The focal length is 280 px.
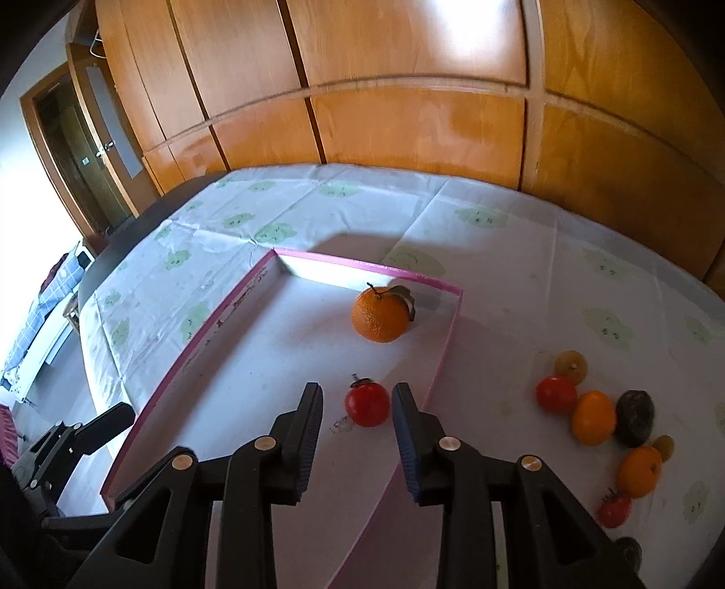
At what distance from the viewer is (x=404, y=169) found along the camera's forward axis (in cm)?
42.6

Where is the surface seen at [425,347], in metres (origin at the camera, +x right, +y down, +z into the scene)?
(0.050, 0.023, 0.201)

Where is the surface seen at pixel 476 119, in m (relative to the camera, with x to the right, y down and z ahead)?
(0.168, -0.277, 0.292)

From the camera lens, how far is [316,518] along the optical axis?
0.454 ft

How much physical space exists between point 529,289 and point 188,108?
93.5cm

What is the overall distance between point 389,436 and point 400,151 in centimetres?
42.6

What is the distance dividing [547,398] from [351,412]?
13.3 centimetres

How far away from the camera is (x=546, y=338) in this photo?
0.191 m

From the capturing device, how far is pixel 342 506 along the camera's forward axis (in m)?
0.142

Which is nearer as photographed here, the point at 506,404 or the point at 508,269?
the point at 506,404

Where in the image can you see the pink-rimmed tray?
(438, 356)

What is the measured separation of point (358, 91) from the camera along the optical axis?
0.344 m

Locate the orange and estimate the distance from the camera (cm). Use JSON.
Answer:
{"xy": [381, 314], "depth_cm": 19.0}

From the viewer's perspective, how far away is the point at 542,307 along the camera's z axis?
8.24 inches

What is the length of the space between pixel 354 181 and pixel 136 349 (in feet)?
1.284

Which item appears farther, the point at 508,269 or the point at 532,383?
the point at 508,269

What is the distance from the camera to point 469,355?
0.641 feet

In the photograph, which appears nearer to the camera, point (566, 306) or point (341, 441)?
point (341, 441)

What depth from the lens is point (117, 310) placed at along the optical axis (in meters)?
0.334
